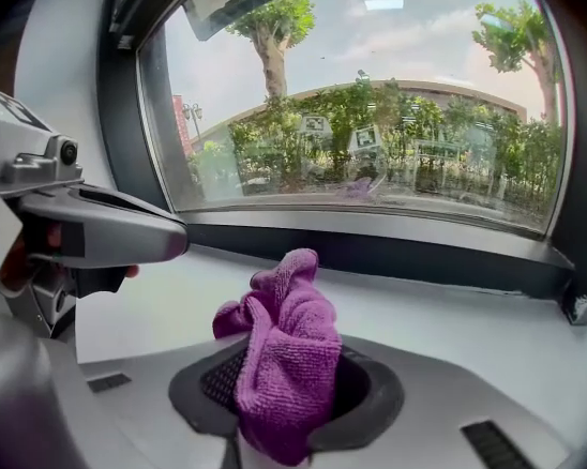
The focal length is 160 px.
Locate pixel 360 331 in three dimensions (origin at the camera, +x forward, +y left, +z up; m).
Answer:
(0.123, -0.060, -0.084)

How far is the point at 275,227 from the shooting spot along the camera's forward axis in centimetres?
21.2

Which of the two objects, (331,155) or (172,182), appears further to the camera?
(172,182)

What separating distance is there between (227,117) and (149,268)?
0.344m

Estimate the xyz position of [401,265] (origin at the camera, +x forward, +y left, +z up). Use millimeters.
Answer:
(157, -118, -32)

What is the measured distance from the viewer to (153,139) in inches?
13.86

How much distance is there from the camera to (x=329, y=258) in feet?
0.639

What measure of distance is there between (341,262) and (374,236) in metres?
0.051

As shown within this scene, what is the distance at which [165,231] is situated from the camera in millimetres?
78

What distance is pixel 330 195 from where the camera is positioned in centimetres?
24.9

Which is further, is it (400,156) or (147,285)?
(147,285)

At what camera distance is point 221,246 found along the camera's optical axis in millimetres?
283

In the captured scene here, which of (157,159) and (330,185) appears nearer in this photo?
(330,185)

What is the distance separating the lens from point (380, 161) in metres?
0.198

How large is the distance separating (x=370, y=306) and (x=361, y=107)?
0.242m

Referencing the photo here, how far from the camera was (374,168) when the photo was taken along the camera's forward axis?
20.6cm

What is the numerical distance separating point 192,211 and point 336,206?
1.246 ft

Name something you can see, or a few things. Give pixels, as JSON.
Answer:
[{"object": "crumpled purple microfibre cloth", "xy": [281, 354]}]
